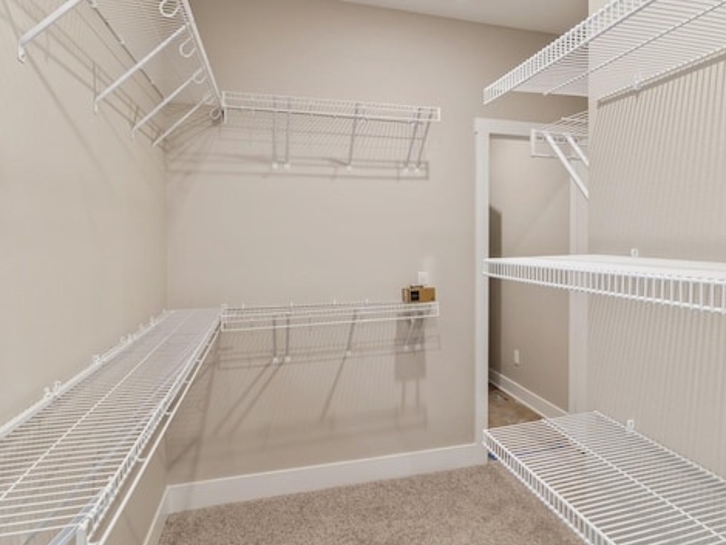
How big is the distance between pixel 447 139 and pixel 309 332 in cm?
129

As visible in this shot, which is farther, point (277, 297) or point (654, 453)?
point (277, 297)

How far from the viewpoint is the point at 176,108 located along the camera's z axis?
224cm

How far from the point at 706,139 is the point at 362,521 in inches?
79.8

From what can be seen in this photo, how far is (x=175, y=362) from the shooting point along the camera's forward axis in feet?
4.45

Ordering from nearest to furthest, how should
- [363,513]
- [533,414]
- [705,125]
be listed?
[705,125], [363,513], [533,414]

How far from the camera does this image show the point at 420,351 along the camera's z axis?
2568 mm

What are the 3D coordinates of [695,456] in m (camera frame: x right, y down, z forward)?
(0.71, 0.39, 0.92)

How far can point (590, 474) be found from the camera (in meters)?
0.95

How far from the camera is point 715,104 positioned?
844mm

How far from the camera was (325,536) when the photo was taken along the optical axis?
2057 millimetres

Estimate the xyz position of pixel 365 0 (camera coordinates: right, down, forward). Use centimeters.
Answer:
(2, -139, 231)

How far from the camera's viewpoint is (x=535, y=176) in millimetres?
3397

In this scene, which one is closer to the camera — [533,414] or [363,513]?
[363,513]

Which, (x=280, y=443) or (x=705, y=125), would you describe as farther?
(x=280, y=443)

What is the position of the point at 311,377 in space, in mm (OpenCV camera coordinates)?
(-255, 542, 2435)

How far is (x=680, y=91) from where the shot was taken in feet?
3.06

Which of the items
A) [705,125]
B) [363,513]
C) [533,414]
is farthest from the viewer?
[533,414]

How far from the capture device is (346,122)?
238 cm

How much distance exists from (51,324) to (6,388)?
0.21 meters

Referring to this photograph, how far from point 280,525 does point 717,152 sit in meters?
2.18

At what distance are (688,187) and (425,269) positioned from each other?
1656 millimetres

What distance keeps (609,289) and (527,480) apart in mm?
458
